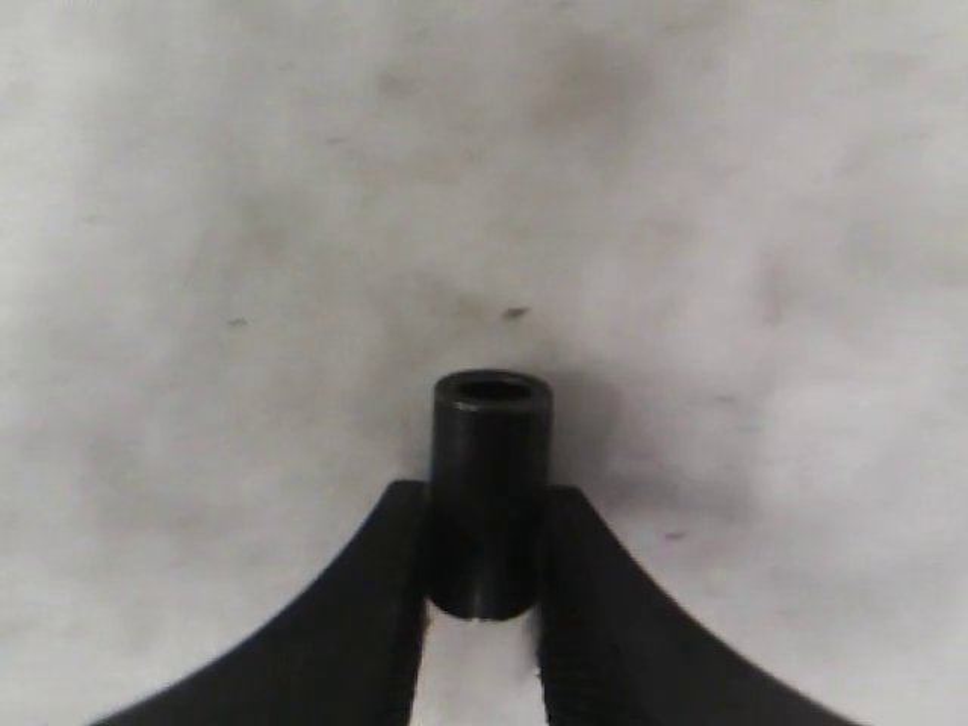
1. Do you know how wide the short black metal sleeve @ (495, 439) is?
0.6 inches.
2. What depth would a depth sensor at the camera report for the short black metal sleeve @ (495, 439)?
4.0 inches.
